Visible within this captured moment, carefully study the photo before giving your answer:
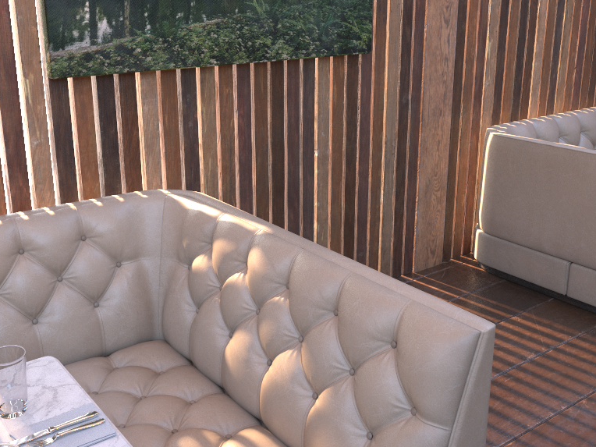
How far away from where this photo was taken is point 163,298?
111 inches

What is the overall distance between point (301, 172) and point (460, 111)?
1.22 m

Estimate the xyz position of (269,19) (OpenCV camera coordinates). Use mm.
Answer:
(-129, -921, 3082)

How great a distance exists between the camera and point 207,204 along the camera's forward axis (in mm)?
2702

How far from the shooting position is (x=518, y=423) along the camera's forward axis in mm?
2823

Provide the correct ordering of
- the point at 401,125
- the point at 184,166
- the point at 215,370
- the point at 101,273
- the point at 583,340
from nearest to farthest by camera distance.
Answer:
the point at 215,370 → the point at 101,273 → the point at 184,166 → the point at 583,340 → the point at 401,125

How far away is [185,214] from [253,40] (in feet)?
2.90

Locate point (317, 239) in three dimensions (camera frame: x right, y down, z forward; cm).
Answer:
(11, 8, 371)

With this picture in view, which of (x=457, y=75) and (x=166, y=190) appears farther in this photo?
(x=457, y=75)

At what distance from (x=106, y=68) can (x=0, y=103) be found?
0.42m

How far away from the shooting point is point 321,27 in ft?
10.7

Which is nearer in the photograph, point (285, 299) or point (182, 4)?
point (285, 299)

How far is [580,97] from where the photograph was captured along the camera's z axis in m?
4.89

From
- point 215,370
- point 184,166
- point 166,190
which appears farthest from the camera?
point 184,166

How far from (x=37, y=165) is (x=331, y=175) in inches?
61.0

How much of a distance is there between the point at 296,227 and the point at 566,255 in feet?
4.82

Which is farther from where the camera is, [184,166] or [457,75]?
[457,75]

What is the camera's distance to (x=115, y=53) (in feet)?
8.80

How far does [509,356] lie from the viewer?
3320 mm

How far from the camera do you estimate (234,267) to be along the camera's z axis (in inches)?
97.0

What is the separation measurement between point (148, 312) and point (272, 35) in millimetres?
1352

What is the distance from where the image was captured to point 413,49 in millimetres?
3780

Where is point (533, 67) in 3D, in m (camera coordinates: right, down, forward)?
(1.52, -1.01, 4.48)
